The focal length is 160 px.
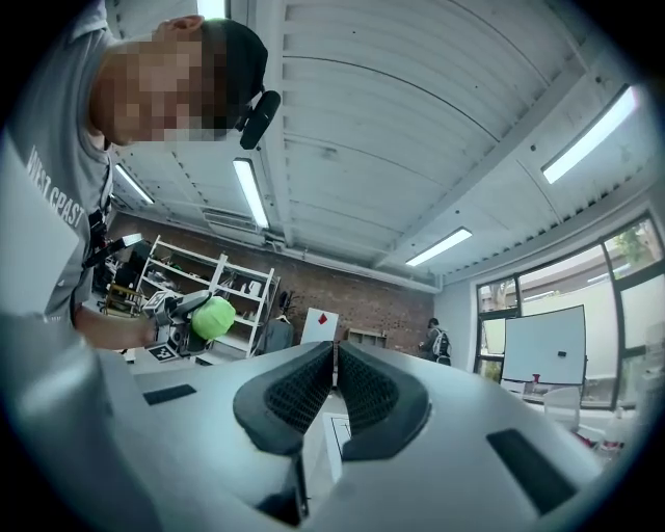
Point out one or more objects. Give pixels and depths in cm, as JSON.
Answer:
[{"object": "cabbage", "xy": [213, 318], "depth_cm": 26.4}]

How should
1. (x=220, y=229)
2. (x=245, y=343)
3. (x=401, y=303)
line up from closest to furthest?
(x=245, y=343)
(x=220, y=229)
(x=401, y=303)

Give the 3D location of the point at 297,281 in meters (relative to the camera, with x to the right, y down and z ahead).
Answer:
(-0.785, 0.330, 3.345)

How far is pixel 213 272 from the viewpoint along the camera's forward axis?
2.984m

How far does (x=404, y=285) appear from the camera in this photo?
11.623 feet

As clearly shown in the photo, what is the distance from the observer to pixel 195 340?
0.849 feet

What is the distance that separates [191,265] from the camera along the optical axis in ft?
9.630

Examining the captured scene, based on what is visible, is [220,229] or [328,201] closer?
[328,201]

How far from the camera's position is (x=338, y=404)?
82.54 inches

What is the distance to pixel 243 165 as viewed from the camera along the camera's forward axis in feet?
4.169

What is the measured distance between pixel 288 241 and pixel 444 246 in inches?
108.43

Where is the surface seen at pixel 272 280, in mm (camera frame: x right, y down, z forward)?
(-1235, 287, 3051)

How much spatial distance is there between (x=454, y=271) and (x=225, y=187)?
4881 mm

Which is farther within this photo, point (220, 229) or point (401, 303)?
point (401, 303)

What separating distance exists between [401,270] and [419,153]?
2918 mm

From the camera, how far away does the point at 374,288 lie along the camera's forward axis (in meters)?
3.565

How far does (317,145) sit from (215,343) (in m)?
3.789

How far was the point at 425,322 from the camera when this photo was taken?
347.0 centimetres
